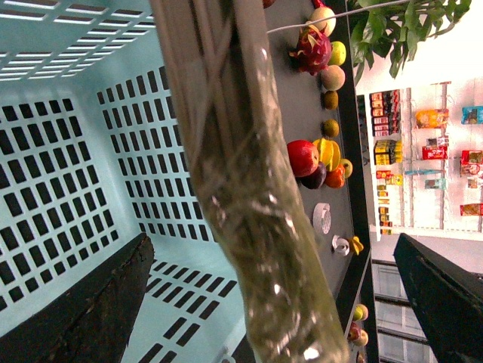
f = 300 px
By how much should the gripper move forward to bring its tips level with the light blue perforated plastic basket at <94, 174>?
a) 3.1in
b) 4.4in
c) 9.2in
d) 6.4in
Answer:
c)
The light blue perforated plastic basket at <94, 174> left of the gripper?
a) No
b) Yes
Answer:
b)
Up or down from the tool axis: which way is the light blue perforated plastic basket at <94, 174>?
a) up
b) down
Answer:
b)
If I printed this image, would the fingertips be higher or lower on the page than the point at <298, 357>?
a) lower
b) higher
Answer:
b)
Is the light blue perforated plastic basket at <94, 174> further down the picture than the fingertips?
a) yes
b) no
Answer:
b)
